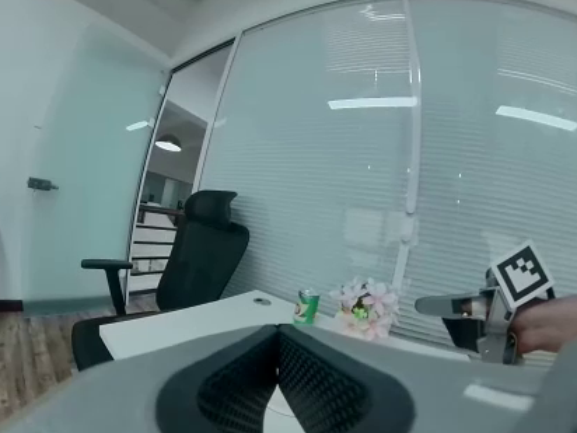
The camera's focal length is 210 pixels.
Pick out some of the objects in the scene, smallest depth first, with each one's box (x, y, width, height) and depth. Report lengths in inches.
pink flower bouquet: [331, 277, 68, 64], 17.6 in
green soda can: [294, 289, 27, 36], 23.2 in
black office chair: [71, 191, 178, 179], 36.5 in

